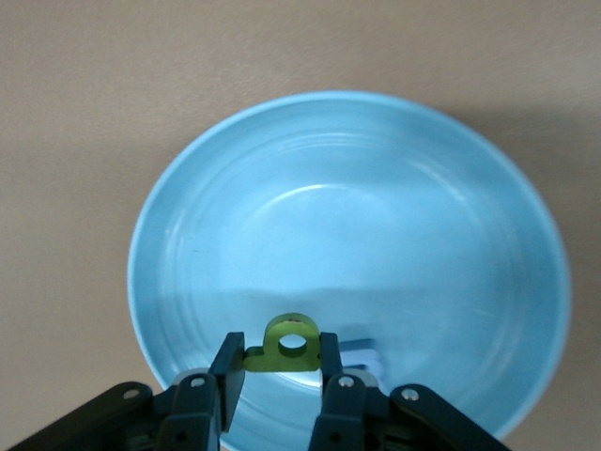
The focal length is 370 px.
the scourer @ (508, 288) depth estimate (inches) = Scourer not visible.
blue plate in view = Y.
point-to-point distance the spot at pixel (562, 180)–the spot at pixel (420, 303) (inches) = 3.4
